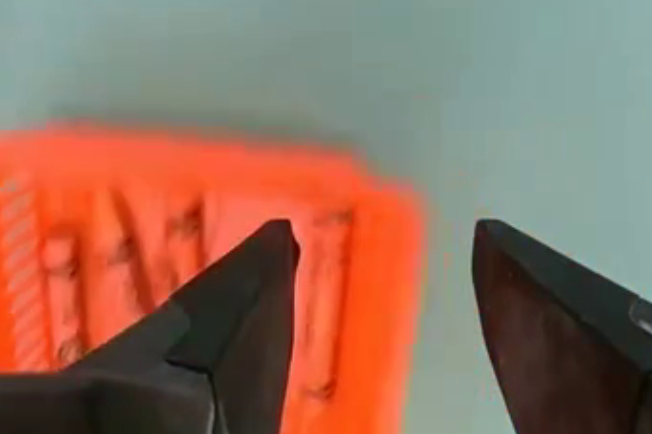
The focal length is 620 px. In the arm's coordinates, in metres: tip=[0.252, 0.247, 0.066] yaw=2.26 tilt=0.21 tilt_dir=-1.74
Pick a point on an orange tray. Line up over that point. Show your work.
Orange tray: at (121, 262)
Going straight down, the gripper lands at: (394, 181)
Offset right in the picture: about -0.074 m
Offset up in the picture: about -0.025 m
Picture right, in the arm's axes = (cos(yaw), sin(yaw)) = (cos(2.26), sin(2.26)) = (-0.636, 0.772)
Picture up, in the arm's axes = (-sin(yaw), cos(yaw)) = (-0.772, -0.636)
Move = offset right * picture right + offset up * picture up = -0.074 * (-0.636, 0.772) + (-0.025) * (-0.772, -0.636) = (0.066, -0.041) m
Target = tip + move = (0.252, 0.247) + (0.066, -0.041) = (0.318, 0.206) m
Distance to move = sqrt(0.066^2 + (-0.041)^2) = 0.078 m
Lined up already (within 0.02 m)? 0.078 >= 0.02, so no
